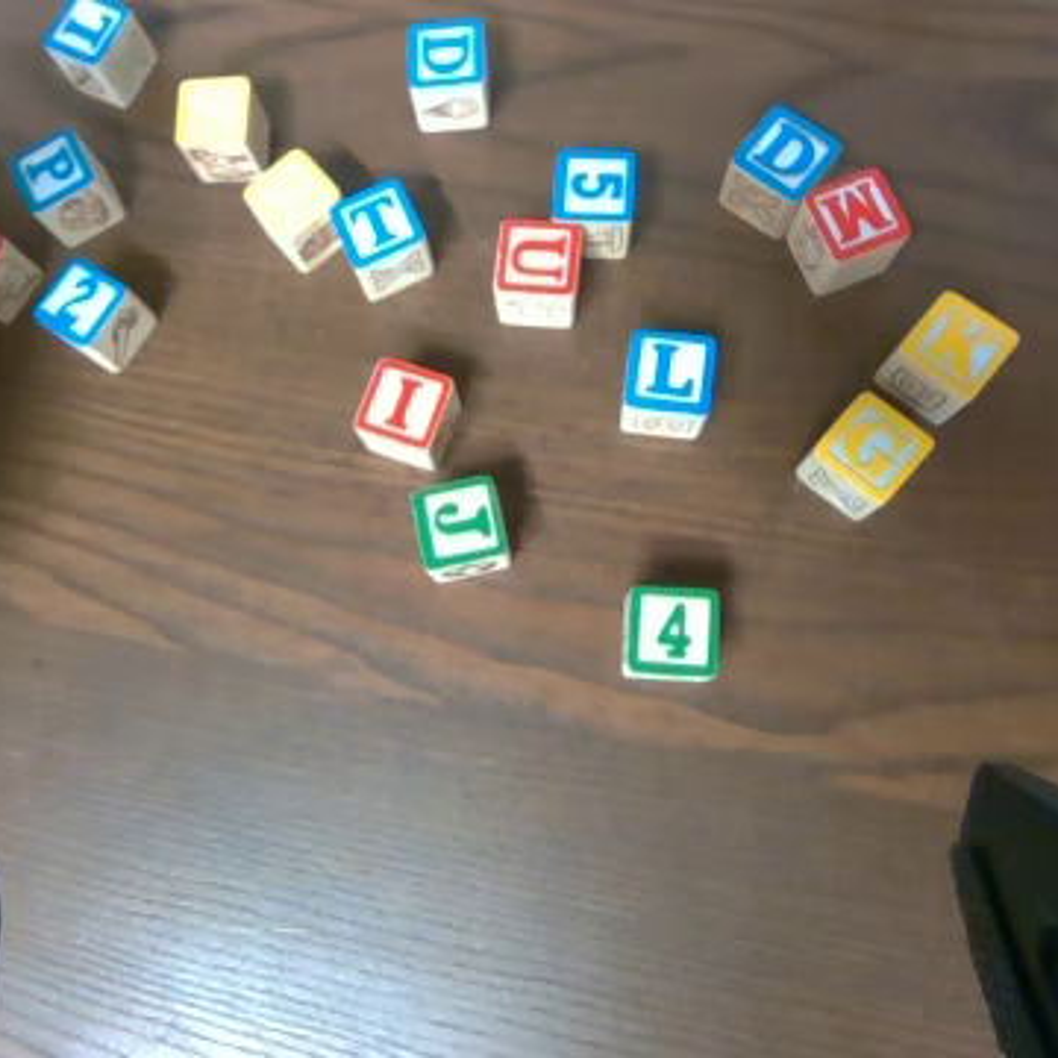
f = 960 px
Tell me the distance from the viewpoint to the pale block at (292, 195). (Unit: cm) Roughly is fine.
37 cm
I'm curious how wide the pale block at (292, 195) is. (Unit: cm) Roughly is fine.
4 cm
